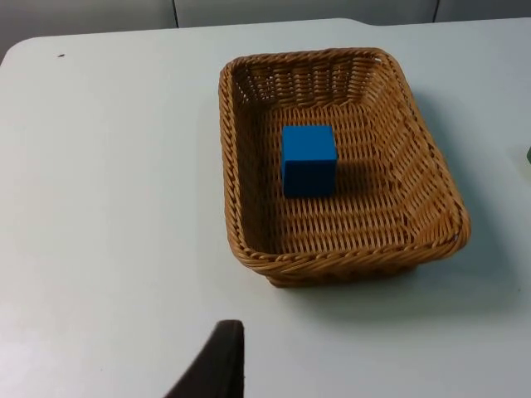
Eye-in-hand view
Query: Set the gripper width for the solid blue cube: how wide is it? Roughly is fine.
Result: 5cm
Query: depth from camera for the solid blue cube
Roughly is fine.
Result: 49cm
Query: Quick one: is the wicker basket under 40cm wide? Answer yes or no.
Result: Yes
